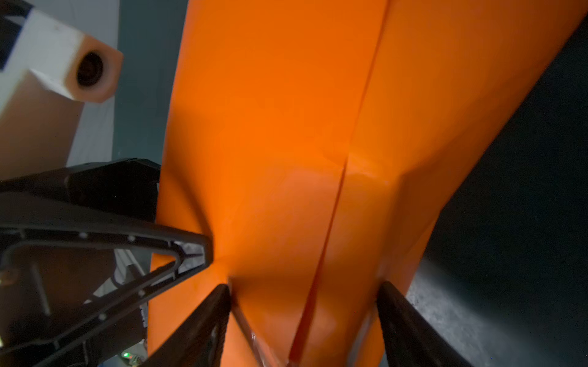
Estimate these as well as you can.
The range from the camera to pixel [353, 327] is 2.9 inches.
The direct distance between pixel [353, 327] and pixel [123, 40] works out to 24.0 inches.
Looking at pixel [538, 181] and pixel [439, 301], what sits nearer the lens is pixel [538, 181].
The photo places pixel [532, 272] at a depth of 3.6 inches.
Seen from the camera, pixel [123, 40] lies at a depth of 16.7 inches.
